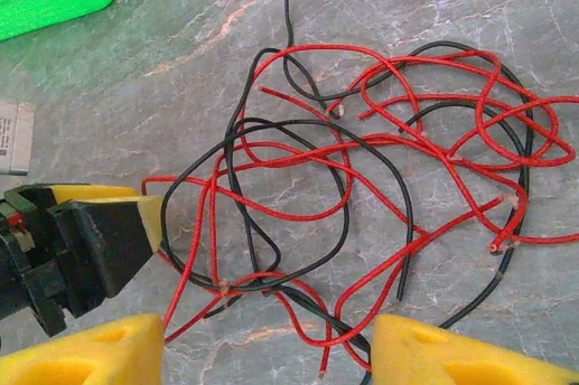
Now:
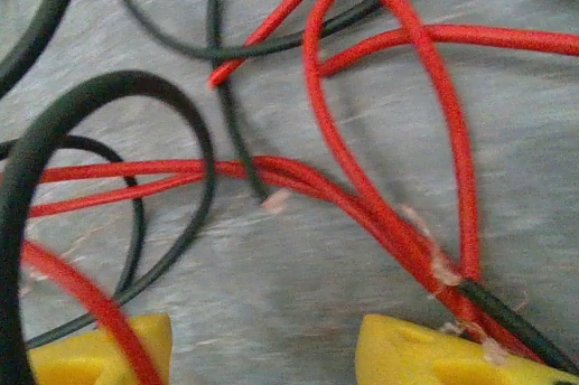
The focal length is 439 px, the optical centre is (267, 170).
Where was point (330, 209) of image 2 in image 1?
[314, 195]
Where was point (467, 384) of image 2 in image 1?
on the gripper
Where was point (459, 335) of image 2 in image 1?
on the gripper
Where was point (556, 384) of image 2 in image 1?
on the gripper
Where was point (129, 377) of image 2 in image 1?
on the gripper
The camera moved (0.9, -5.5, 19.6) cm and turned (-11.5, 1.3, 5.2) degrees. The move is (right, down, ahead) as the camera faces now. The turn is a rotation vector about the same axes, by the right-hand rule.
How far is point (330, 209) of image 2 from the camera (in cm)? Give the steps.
In image 1: (314, 195)
Lens distortion: small
Corrected for the turn = (314, 195) rotated by (11.5, -1.3, -5.2) degrees = (302, 103)
Parallax in y = 103 - 209 = -106 px
Pixels from centre = 103 - 170 = -67 px
Depth = (focal length * move down - pixels from centre * move ahead) / parallax = (439 * (-5.5) - (-67) * 19.6) / (-106) = (-2414.5 - (-1313.2)) / (-106) = -1101.3 / (-106) = 10.4 cm
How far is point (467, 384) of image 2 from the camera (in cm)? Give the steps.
In image 1: it moves with the camera, so can't triangulate
Estimated depth ~ 7.2 cm
